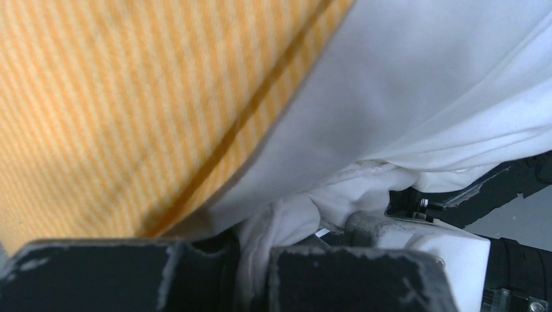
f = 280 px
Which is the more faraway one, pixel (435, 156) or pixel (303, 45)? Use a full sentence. Comparing pixel (435, 156) with pixel (303, 45), the object at greater depth is pixel (435, 156).
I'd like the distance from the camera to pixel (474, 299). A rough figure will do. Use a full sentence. The distance between the lens and pixel (474, 299) is 9 cm.
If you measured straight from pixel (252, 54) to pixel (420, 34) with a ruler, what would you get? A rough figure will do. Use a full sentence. Measured in 3D, the distance from pixel (252, 54) to pixel (420, 34) is 5 cm.
